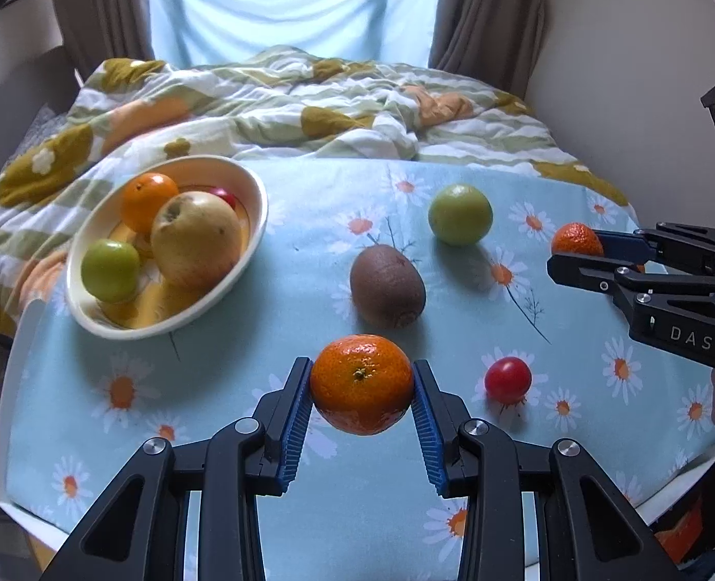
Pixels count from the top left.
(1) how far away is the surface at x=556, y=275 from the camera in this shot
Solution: 0.153 m.
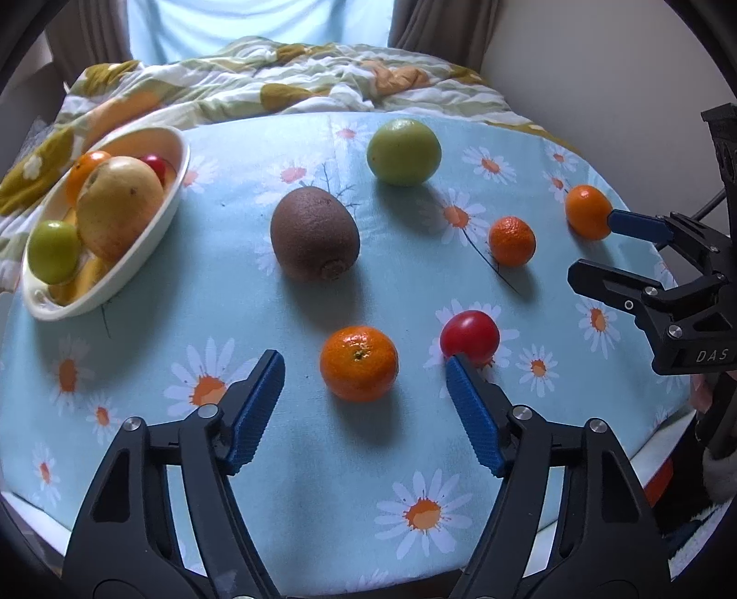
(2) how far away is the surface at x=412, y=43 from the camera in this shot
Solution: 0.968 m.
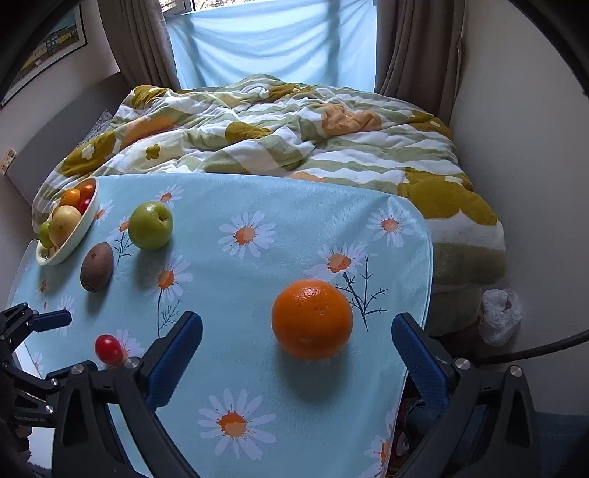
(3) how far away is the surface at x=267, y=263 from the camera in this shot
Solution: 0.213 m.
